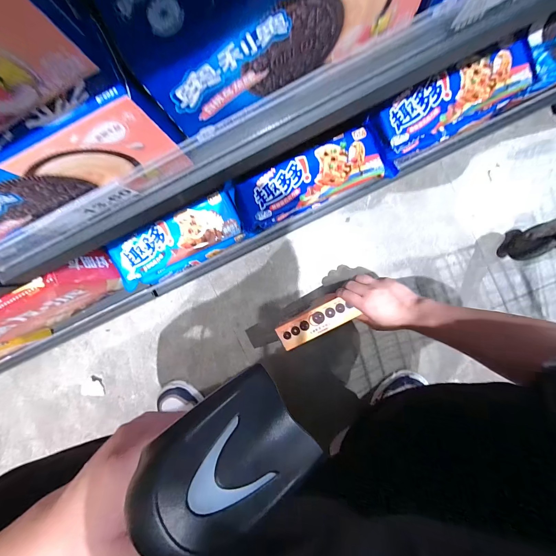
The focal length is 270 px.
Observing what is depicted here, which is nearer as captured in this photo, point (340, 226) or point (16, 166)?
point (16, 166)

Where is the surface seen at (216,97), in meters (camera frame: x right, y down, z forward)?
(-0.045, -0.134, 0.199)

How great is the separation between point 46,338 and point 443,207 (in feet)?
2.905

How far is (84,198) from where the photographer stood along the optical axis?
0.220 metres

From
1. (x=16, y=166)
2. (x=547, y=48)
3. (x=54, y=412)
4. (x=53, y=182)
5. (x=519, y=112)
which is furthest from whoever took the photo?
(x=54, y=412)

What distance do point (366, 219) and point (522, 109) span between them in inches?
12.12

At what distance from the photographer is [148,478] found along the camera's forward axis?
137 mm

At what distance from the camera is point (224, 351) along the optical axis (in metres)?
0.665

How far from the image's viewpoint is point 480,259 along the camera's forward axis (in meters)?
0.609

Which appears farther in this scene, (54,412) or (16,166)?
(54,412)

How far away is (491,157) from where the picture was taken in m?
0.590

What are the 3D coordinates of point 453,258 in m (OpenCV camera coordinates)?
(0.401, -0.044, 0.615)

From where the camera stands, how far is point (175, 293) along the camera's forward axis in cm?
66.3

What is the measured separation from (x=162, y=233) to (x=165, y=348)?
1.260 feet

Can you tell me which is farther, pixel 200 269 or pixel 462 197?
pixel 462 197

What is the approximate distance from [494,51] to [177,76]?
1.435ft

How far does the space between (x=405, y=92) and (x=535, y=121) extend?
0.457m

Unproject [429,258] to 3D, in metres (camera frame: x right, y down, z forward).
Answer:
(0.346, -0.045, 0.617)

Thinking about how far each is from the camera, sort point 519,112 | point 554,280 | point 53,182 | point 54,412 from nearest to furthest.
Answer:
point 53,182
point 519,112
point 554,280
point 54,412

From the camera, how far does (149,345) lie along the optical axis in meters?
0.682

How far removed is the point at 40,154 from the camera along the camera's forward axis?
0.165 metres

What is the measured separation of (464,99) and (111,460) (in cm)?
53.9

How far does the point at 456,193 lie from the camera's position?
60.7cm
